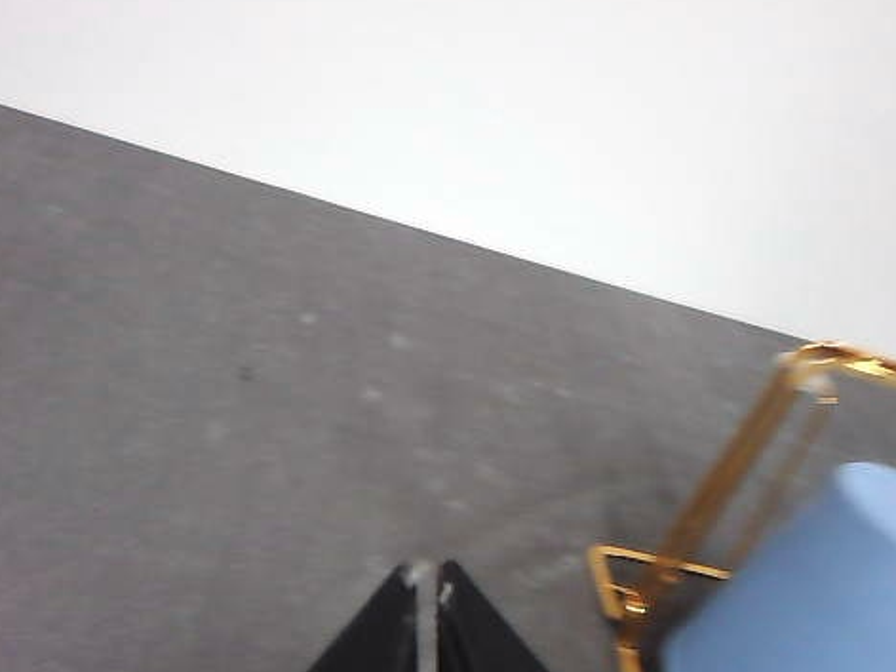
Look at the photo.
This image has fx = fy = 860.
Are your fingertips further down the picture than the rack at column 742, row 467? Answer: yes
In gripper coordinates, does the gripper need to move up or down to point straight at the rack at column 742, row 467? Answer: down
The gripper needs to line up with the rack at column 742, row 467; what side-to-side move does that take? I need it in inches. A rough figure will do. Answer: right: 5
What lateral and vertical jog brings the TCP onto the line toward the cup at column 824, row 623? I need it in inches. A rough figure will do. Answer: right: 6, down: 5
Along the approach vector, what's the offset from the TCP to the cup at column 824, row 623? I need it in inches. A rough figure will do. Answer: 6
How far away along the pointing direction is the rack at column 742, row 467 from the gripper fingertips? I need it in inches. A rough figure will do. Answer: 9
